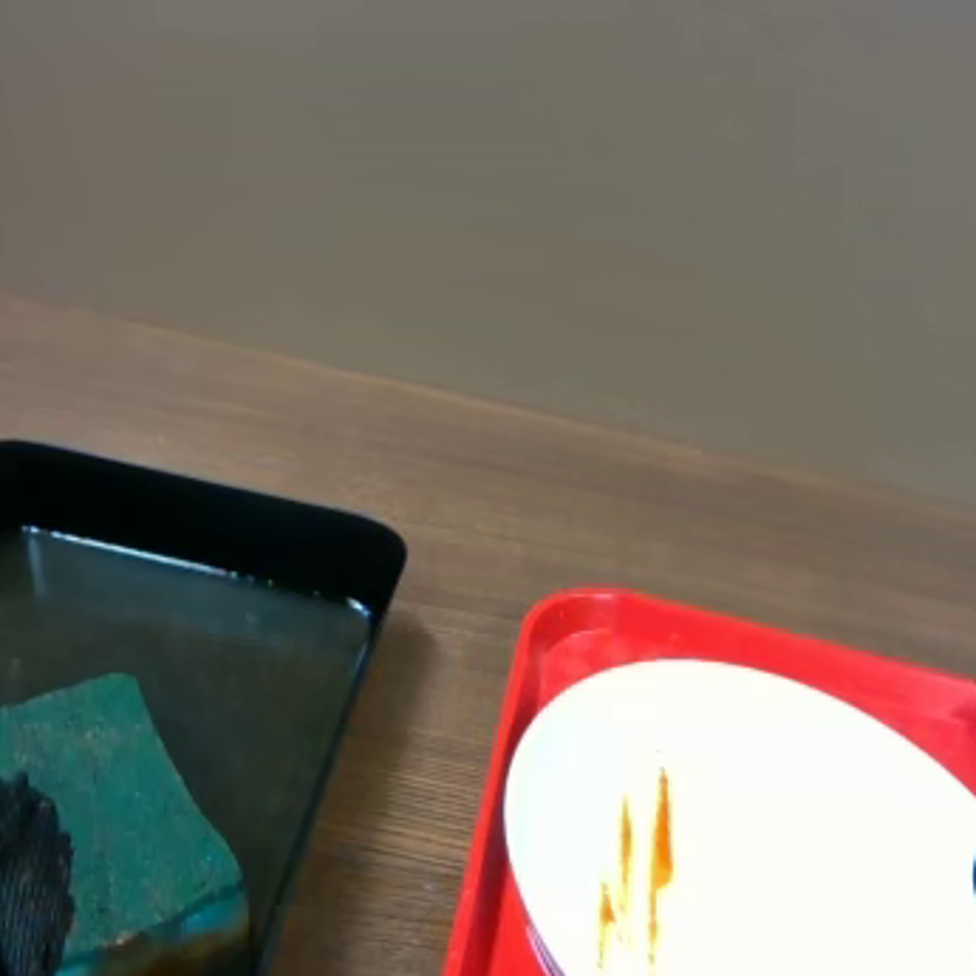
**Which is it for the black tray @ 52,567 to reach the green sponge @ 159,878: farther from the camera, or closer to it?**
closer

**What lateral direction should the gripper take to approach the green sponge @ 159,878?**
left

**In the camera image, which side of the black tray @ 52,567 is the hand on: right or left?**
right

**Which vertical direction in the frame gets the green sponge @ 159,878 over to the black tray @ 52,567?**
up

